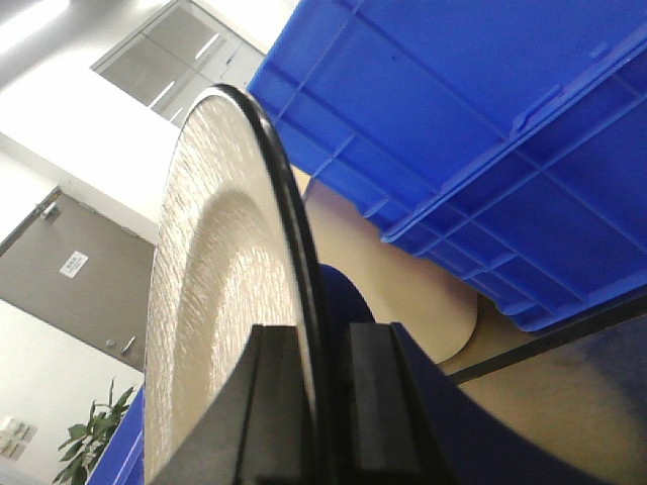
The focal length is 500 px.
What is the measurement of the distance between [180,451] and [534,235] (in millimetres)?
357

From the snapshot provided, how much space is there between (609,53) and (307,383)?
277 millimetres

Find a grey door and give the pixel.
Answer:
(72, 293)

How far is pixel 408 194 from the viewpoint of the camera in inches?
15.27

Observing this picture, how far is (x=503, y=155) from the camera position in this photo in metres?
0.333

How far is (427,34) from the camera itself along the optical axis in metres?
0.299

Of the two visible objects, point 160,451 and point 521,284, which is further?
point 521,284

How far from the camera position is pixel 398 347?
0.102m

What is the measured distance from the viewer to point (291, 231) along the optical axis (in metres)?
0.101

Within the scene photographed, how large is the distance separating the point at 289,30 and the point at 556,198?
215 millimetres

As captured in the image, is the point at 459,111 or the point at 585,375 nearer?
the point at 459,111

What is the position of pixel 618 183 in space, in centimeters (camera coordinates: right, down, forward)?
(19.4, -2.8, 33.3)

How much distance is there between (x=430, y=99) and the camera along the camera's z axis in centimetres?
32.8

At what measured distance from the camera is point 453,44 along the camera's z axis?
0.300 m

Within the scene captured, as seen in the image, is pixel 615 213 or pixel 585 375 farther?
pixel 585 375

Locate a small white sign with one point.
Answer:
[74, 264]

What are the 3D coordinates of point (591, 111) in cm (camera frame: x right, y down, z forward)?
(16.1, -6.9, 30.4)

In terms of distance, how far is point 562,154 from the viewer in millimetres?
326

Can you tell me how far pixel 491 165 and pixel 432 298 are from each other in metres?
0.197
